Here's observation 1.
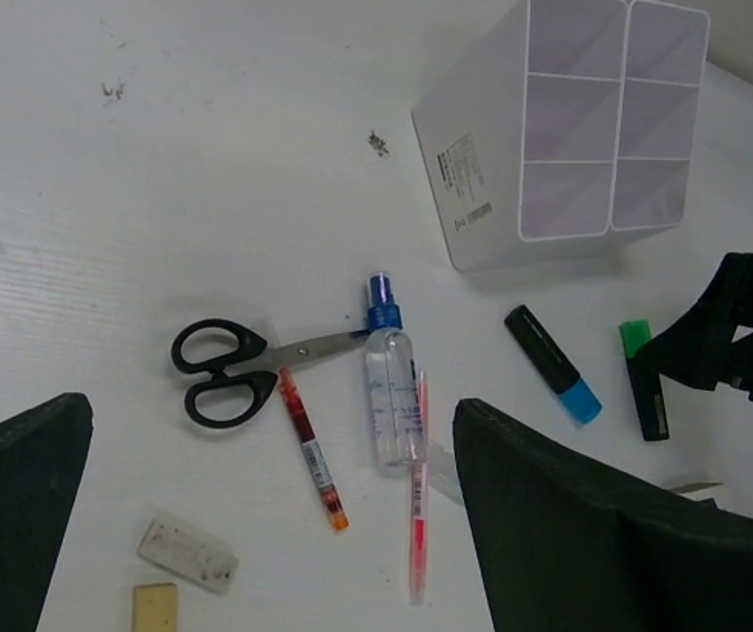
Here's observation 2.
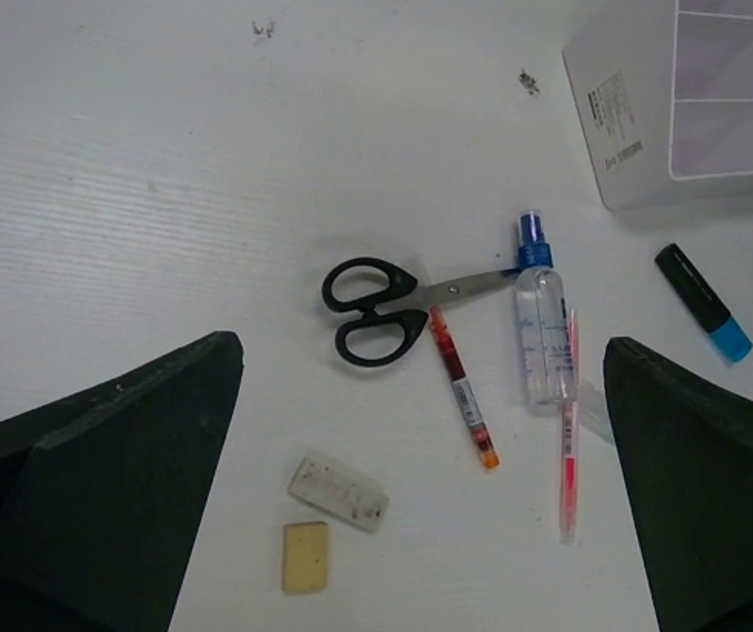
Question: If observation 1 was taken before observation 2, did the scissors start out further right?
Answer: no

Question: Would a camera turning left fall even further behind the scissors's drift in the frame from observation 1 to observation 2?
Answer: yes

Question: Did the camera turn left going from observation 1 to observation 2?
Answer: yes

